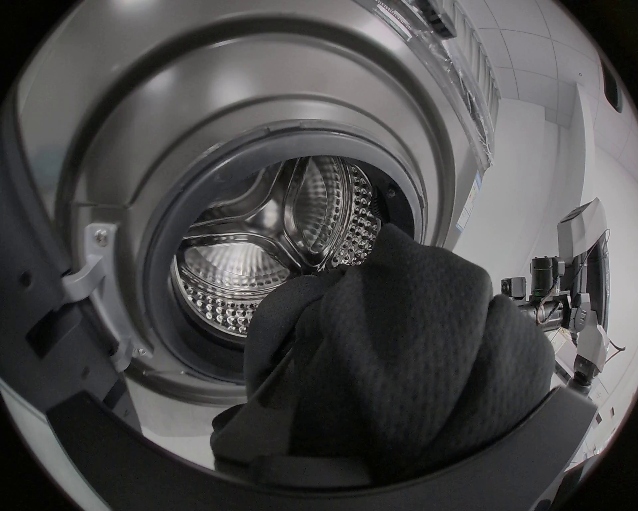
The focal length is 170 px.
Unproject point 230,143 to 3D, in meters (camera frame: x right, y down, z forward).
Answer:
(-0.055, -0.070, 0.090)

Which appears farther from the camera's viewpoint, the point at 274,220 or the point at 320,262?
the point at 320,262

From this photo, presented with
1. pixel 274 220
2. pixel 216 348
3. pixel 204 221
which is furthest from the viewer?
pixel 274 220

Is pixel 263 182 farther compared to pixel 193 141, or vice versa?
pixel 263 182

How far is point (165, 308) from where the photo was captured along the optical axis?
11.7 cm

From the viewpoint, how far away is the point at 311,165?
41.1cm

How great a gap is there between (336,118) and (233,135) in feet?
0.259

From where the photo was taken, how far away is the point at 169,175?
0.266 ft

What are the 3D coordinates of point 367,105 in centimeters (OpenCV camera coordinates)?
(4.1, -12.9, 11.6)

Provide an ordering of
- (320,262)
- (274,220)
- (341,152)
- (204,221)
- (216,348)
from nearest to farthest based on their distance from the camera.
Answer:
(341,152), (216,348), (204,221), (274,220), (320,262)

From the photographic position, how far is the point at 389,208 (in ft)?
0.687

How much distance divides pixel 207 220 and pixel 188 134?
33.1cm

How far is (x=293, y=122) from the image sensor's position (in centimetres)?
10.1

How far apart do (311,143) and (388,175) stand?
85mm

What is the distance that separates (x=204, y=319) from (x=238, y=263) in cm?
25.6

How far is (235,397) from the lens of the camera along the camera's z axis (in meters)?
0.221

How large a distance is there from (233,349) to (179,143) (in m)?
0.253

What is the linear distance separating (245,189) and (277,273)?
0.262 m

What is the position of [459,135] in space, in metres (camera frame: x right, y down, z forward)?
(0.199, -0.169, 0.170)

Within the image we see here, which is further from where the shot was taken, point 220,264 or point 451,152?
point 220,264

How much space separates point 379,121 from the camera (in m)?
0.129

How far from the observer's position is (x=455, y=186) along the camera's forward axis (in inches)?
8.80

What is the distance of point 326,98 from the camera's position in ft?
0.334
